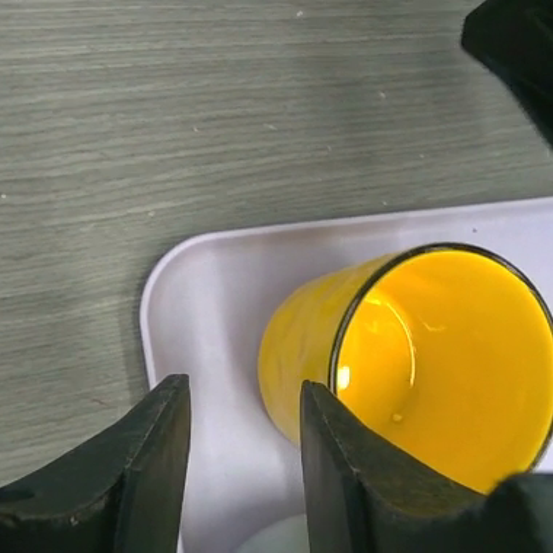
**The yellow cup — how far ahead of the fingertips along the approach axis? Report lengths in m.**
It's 0.073 m.

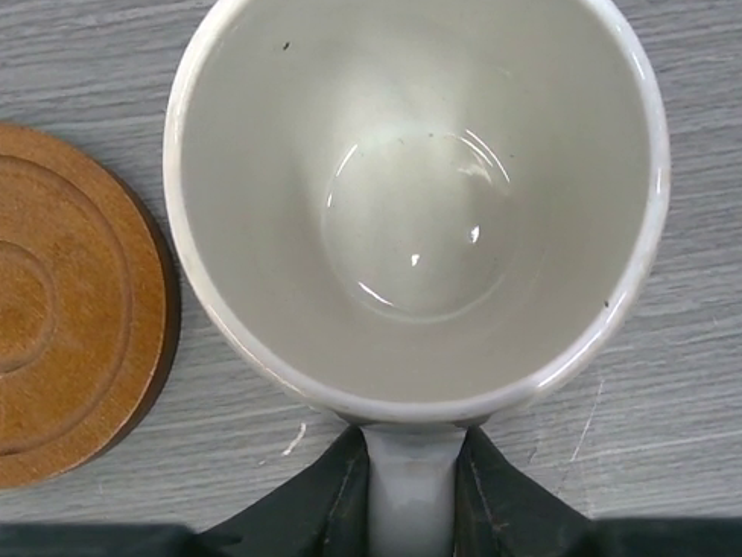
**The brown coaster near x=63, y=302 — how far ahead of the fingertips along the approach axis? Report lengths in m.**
It's 0.045 m.

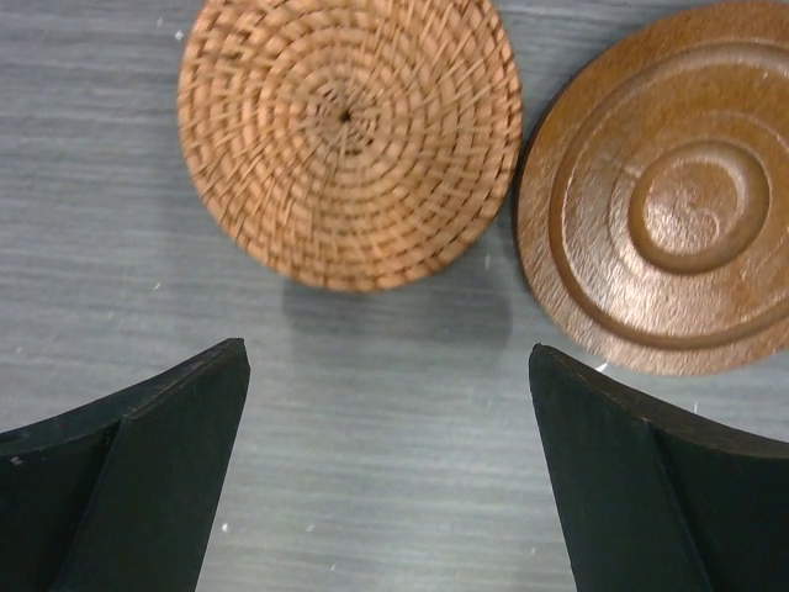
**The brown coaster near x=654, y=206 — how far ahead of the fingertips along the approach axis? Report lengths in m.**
It's 0.032 m.

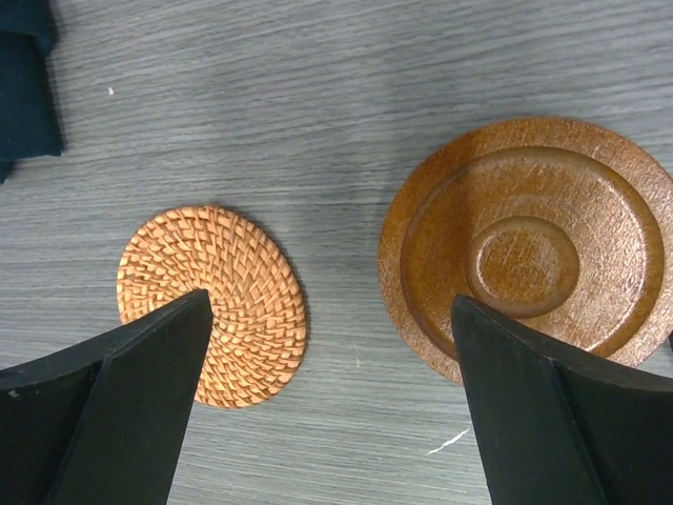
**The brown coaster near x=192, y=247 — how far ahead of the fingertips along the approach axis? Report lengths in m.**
It's 0.045 m.

